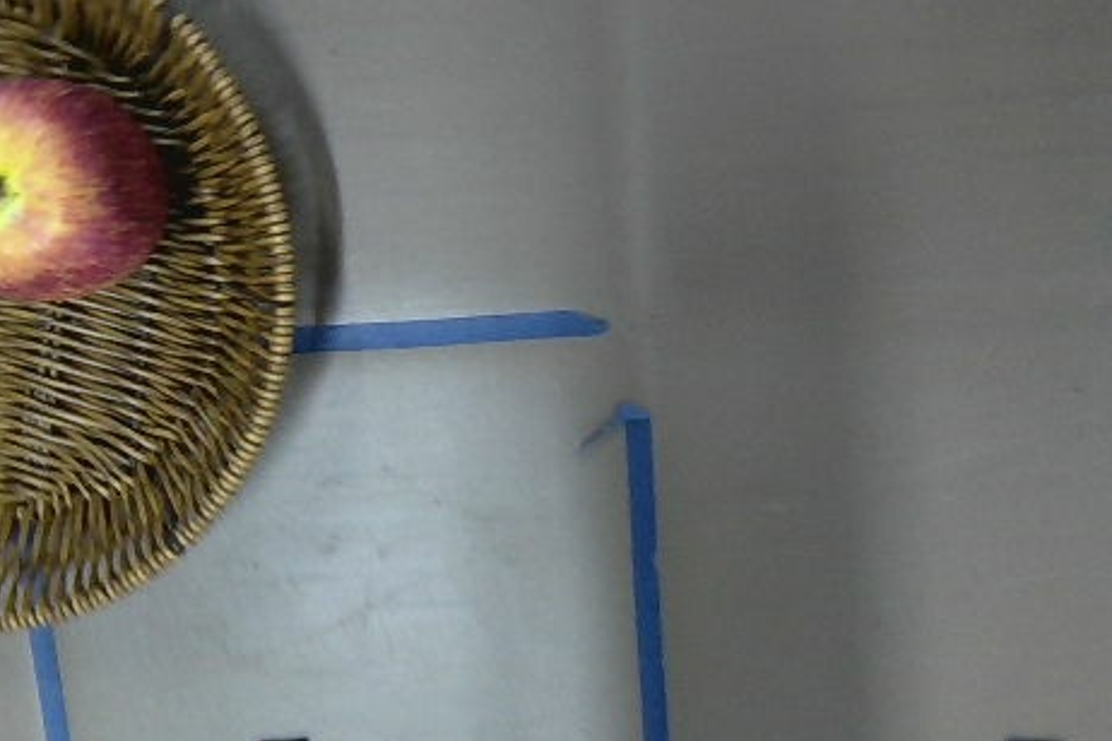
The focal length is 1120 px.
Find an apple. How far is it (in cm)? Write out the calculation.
Location: (44, 181)
Edge pixels: (38, 77), (54, 300)
Apparent size = √((54 − 38)² + (300 − 77)²) = 224 px
Actual size ≈ 7.0 cm
Distance = focal length × actual size / apparent size = 1120 × 7.0 / 224 = 35.0 cm
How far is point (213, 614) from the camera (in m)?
0.438
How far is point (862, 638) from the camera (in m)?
0.432
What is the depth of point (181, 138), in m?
0.396
